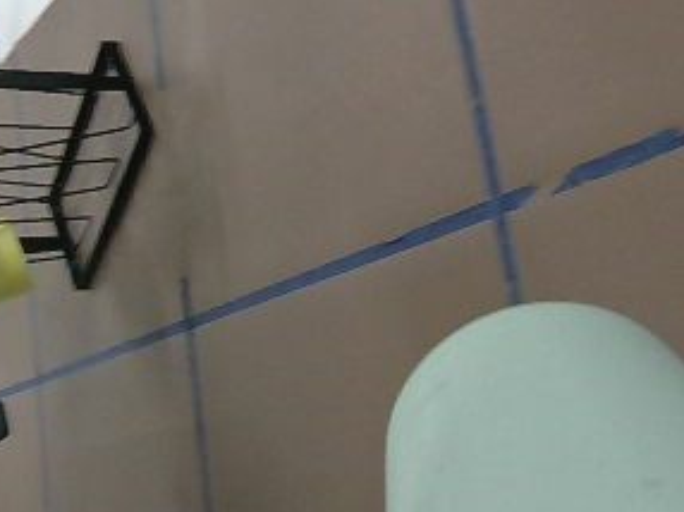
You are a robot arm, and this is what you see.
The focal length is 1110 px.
true distance the point at x=486, y=398 to the point at x=22, y=10 - 50 inches.
the point at x=316, y=89 range from camera - 30 inches.
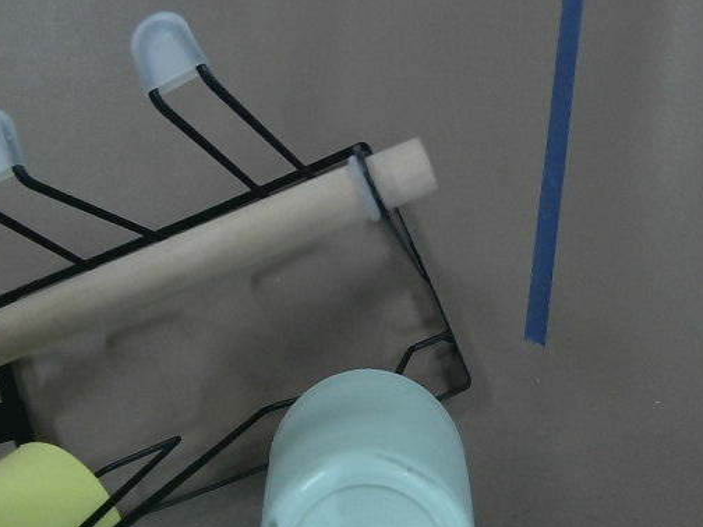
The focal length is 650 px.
true distance the point at x=87, y=416 to the point at x=310, y=448 - 8 inches.
the point at x=135, y=194 range from camera - 14 inches.
